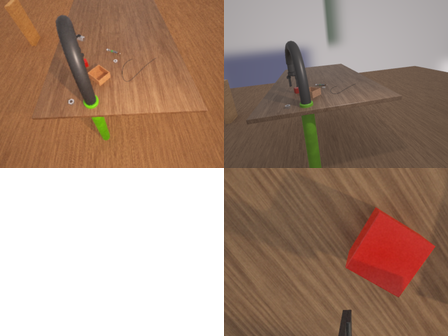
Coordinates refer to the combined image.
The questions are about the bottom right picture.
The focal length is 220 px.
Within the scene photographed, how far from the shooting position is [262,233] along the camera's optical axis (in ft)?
0.662

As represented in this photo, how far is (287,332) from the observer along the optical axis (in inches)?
8.94

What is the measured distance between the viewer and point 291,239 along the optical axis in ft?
0.657

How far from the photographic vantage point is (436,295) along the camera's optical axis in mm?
198

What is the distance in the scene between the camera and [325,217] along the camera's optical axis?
0.191 meters

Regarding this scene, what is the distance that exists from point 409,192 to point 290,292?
0.141m

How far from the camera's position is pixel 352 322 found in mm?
216

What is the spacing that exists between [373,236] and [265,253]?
10.8cm

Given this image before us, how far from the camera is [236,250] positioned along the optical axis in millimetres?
209

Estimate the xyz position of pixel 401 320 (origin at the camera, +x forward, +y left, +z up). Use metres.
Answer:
(0.209, -0.065, -0.068)

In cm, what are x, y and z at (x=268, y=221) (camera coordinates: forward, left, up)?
(19.8, 5.8, 2.6)

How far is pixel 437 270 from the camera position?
192mm
